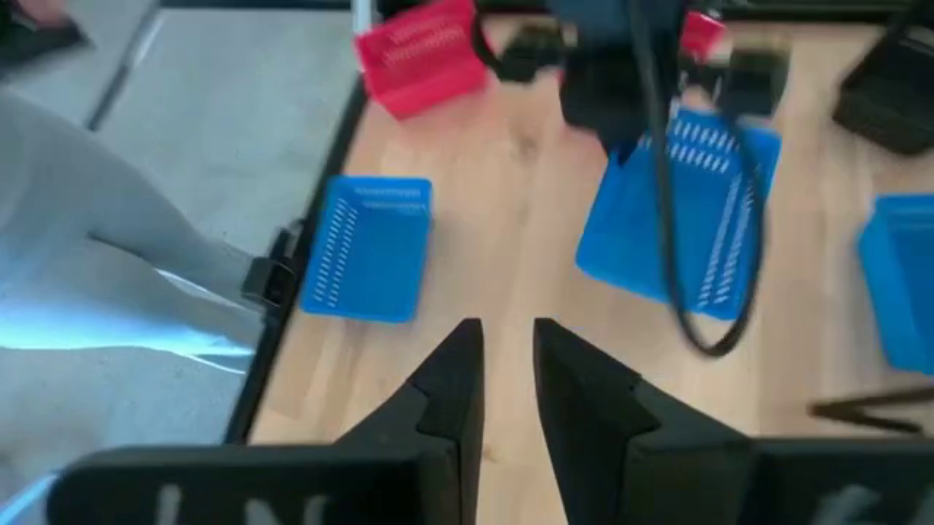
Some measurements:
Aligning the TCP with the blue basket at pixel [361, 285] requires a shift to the left.
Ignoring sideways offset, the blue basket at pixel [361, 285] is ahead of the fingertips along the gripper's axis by 38.6 cm.
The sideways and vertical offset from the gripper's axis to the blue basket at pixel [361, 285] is 13.0 cm left and 15.3 cm down.
